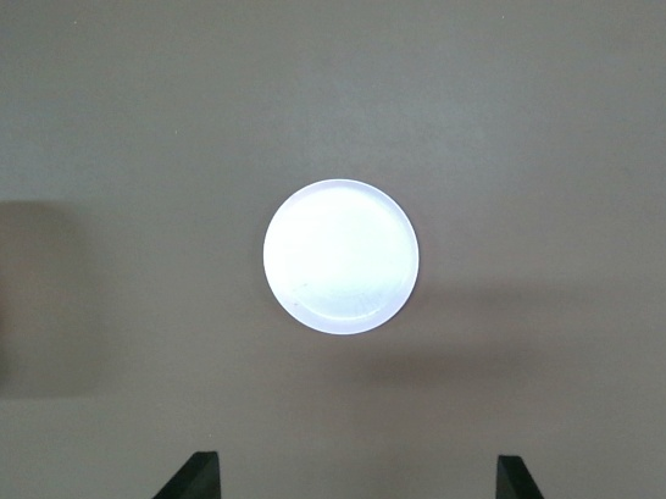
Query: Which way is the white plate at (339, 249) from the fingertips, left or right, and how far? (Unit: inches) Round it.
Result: left: 2
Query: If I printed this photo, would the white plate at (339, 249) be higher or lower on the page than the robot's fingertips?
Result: higher
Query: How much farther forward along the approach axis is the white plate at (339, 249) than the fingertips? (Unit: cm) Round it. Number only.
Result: 41
